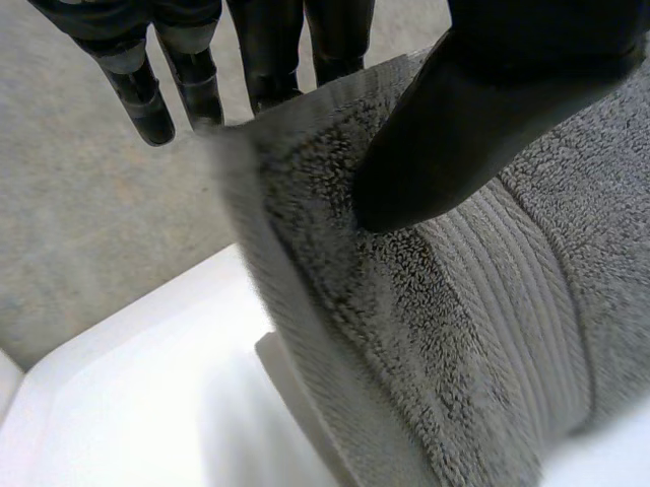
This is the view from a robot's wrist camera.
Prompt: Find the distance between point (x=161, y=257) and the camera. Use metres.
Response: 0.634

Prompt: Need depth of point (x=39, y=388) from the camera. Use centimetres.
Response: 49.6

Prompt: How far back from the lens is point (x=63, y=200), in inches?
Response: 22.1

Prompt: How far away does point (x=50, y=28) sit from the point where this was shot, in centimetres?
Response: 51.6

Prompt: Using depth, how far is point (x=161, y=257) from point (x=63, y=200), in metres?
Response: 0.157

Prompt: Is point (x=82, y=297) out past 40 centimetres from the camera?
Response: yes

